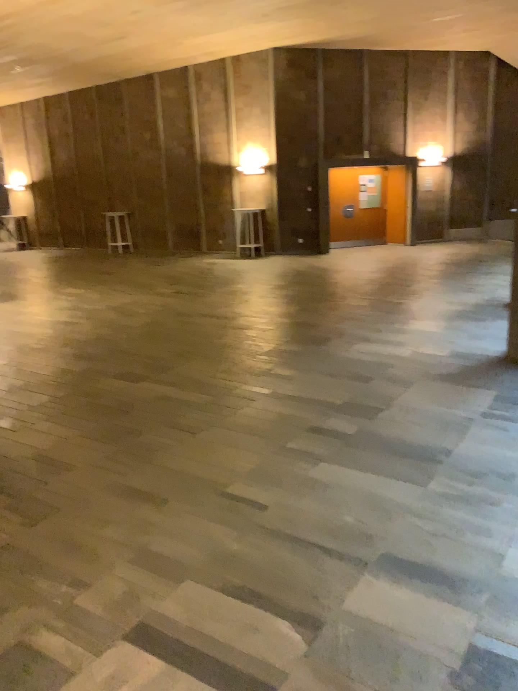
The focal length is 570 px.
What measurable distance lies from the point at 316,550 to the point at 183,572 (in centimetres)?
57

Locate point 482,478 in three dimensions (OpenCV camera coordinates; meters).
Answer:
(1.19, 0.74, 3.02)

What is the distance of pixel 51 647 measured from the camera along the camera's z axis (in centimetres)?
199

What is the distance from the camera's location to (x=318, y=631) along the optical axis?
2010 millimetres

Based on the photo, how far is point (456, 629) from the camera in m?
1.99

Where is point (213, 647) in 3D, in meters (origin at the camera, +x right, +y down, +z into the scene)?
(-0.15, 1.06, 1.95)

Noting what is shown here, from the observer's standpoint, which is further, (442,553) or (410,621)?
(442,553)

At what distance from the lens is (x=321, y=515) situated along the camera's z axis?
2736mm

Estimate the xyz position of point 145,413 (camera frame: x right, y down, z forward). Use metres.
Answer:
(-0.81, 0.54, 4.13)

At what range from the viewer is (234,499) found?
2916mm

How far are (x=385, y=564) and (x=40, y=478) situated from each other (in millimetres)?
1962

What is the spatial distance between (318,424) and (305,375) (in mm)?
1005

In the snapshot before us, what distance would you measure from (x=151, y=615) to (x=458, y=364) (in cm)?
358

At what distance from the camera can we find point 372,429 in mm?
3695

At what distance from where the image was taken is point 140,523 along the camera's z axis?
2727 mm

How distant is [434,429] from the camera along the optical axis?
3.66 m

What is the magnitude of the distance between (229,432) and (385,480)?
3.71 ft

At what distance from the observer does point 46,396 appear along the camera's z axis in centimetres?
453

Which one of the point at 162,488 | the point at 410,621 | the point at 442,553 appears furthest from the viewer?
the point at 162,488

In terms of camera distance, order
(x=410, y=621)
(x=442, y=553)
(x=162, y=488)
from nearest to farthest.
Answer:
(x=410, y=621) < (x=442, y=553) < (x=162, y=488)

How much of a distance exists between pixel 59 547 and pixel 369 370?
9.88 ft
